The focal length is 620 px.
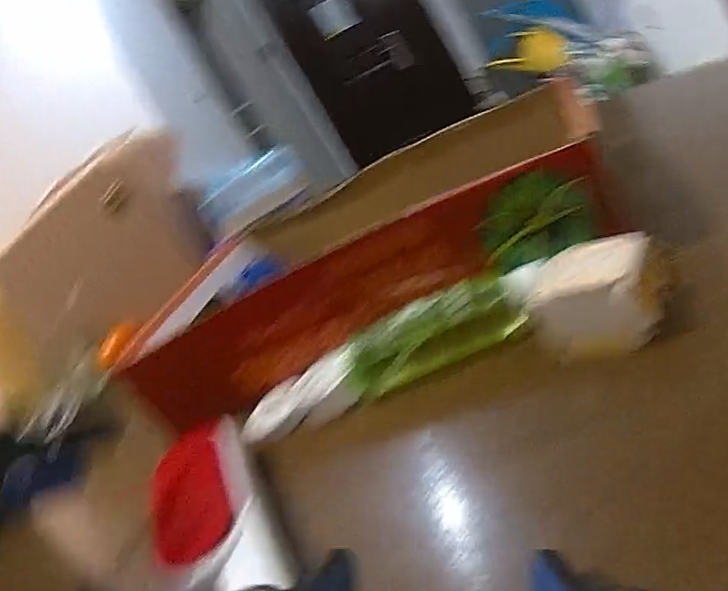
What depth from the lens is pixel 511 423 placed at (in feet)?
0.740

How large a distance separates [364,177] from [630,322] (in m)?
0.336

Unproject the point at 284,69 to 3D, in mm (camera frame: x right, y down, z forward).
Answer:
(-659, -1804, 4658)

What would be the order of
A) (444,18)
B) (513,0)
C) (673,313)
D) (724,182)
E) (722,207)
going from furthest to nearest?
(444,18)
(513,0)
(724,182)
(722,207)
(673,313)

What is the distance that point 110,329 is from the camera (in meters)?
0.728

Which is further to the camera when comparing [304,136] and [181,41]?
[304,136]

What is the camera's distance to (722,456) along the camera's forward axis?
0.154 meters

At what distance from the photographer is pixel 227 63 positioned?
3.927 m

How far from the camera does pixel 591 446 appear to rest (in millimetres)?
190

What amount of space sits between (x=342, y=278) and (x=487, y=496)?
5.84 inches

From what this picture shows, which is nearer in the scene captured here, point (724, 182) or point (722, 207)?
point (722, 207)

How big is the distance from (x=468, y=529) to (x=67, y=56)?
10.482 feet

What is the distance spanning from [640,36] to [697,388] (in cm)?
202.8

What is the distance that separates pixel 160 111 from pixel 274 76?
180.0 centimetres

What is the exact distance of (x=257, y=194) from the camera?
63.7 cm

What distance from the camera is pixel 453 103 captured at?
4.598m

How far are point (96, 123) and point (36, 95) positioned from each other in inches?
16.59

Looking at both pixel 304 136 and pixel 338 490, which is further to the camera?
pixel 304 136

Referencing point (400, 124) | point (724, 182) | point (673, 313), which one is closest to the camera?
point (673, 313)

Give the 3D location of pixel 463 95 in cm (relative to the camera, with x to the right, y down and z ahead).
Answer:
(71.0, -156.2, 455.6)

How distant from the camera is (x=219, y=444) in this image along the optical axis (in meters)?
0.288

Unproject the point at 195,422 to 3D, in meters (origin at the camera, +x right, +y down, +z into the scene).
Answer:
(-0.112, 0.080, 0.391)

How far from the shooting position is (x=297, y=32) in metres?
4.562
